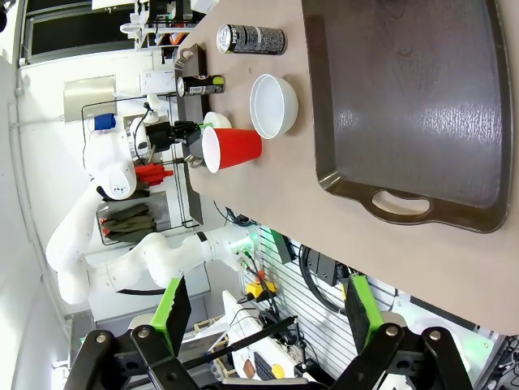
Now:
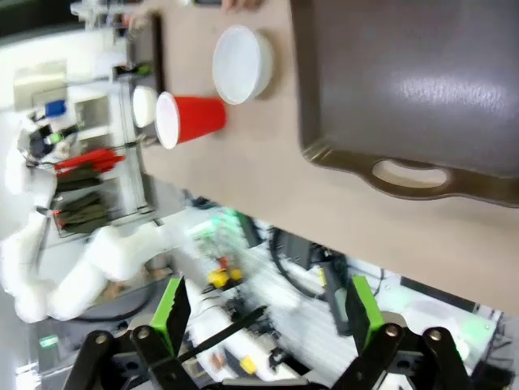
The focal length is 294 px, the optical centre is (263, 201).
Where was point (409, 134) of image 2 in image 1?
[401, 170]
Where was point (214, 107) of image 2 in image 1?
[251, 139]
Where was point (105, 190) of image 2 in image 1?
[152, 202]
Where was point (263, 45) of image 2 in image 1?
[289, 91]
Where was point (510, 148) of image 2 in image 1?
[482, 182]
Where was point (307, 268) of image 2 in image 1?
[333, 284]
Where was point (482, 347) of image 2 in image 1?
[482, 364]
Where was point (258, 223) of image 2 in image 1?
[292, 242]
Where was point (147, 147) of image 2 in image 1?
[194, 167]
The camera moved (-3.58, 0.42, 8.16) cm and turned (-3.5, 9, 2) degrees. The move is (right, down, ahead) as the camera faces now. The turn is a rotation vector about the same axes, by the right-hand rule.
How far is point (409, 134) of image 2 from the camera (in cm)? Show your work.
Same point in image 1: (401, 170)
Lens distortion: too large to triangulate
Depth ≈ 27.1 cm
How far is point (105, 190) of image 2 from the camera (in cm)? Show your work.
Same point in image 1: (152, 202)
Lens distortion: too large to triangulate
Depth ≈ 367.6 cm
